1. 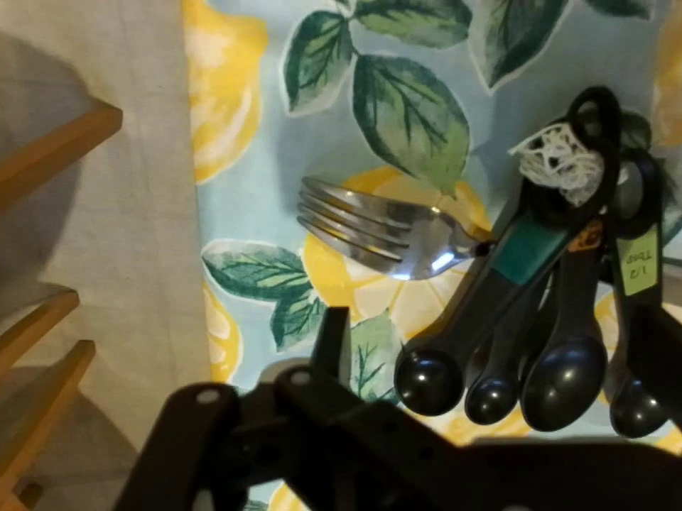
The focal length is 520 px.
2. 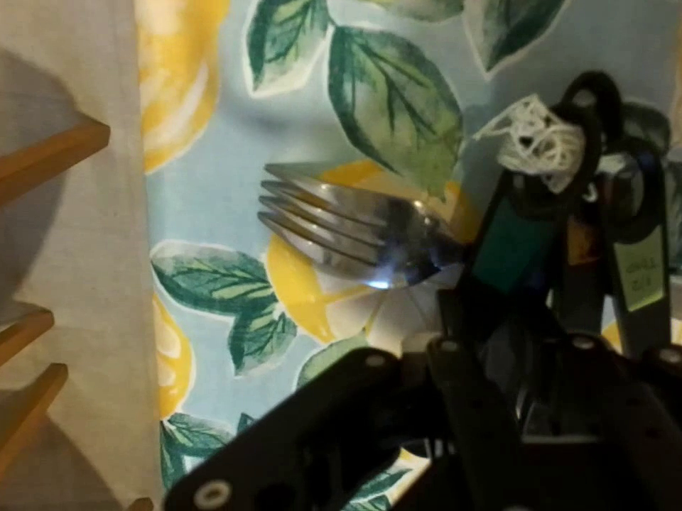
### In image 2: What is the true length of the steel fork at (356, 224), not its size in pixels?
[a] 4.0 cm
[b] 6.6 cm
b

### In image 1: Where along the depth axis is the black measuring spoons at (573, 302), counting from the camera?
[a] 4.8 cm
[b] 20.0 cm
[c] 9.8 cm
b

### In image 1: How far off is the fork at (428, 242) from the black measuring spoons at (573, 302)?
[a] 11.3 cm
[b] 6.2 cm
b

